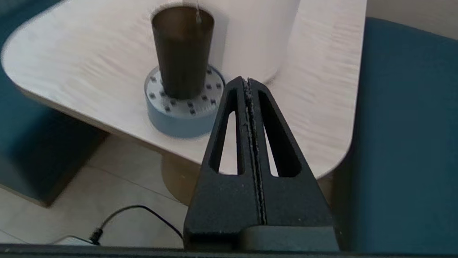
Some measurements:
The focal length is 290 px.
Based on the photo, is the black cup too wide to grip with fingers that open to 90 mm? Write 1 for yes and 0 for no.

0

The direction from the round grey drip tray at (x=182, y=118) to the black cup in the image: down or up?

up

